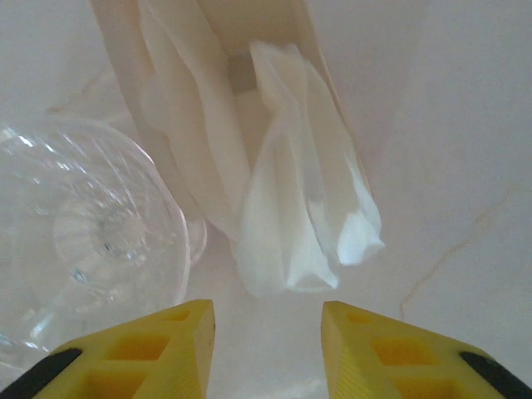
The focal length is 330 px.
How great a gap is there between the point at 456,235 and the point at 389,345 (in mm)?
170

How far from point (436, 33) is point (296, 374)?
23.7cm

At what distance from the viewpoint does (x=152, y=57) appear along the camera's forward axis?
0.292ft

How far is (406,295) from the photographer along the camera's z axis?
21.1 centimetres

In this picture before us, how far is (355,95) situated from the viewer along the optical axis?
0.21m

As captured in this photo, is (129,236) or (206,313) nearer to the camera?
(206,313)

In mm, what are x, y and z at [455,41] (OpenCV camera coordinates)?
(122, -101, 207)

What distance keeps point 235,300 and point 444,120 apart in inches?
6.99

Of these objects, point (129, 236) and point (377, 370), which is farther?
point (129, 236)

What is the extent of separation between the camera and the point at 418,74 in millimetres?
207

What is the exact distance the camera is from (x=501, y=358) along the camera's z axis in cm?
21.3

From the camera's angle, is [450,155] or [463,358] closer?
[463,358]

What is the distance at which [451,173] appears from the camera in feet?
0.69

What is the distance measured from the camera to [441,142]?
0.683 ft

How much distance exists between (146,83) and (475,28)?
0.710 feet

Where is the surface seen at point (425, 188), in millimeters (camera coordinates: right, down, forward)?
(103, -7, 209)

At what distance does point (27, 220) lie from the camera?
0.515ft
